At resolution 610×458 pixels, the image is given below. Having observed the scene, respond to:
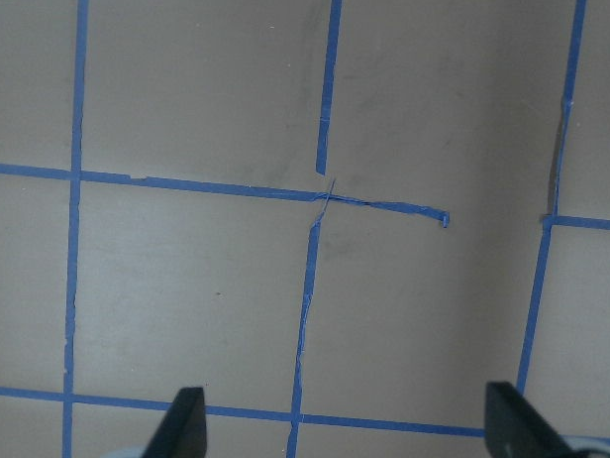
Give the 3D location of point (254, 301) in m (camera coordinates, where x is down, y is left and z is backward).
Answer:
(0.075, 0.053, -0.475)

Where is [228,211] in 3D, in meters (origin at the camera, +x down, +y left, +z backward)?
(-0.017, 0.077, -0.464)

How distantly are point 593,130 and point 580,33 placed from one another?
0.095 m

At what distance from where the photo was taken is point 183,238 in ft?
1.533

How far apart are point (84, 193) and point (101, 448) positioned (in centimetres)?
27.2

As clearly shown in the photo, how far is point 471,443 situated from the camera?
1.618ft

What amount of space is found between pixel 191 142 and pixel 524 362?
1.352 feet

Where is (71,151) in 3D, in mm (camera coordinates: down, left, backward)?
(-77, 231, -456)

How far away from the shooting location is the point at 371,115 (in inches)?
17.83

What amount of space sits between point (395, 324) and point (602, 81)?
12.43 inches

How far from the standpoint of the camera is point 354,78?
449 mm

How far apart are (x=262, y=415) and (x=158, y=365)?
0.122 metres

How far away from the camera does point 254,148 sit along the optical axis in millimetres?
457

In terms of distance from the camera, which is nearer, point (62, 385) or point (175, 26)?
point (175, 26)

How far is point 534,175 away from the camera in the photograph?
460 mm

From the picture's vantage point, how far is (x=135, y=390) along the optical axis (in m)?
0.485

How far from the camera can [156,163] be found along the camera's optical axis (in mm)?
458

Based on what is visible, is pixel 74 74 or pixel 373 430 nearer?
pixel 74 74

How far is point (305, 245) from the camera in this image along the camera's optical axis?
0.468m

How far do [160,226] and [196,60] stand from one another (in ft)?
0.546
